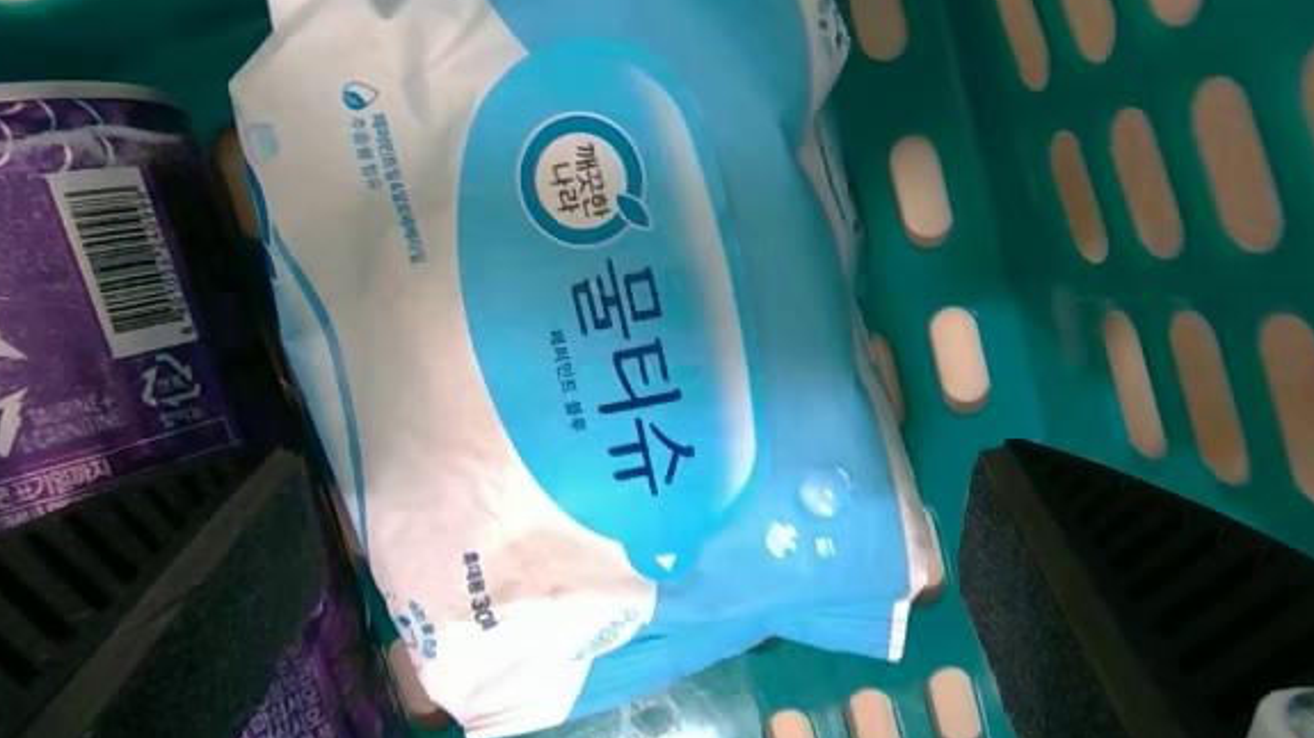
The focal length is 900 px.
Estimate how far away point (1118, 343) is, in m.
0.154
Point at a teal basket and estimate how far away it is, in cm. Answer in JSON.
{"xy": [1143, 138], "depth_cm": 13.1}
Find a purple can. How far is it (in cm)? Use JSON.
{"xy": [97, 391], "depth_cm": 13.0}
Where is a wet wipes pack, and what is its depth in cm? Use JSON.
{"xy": [549, 186], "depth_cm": 13.6}
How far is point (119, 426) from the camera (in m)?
0.132
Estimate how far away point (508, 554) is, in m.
0.144
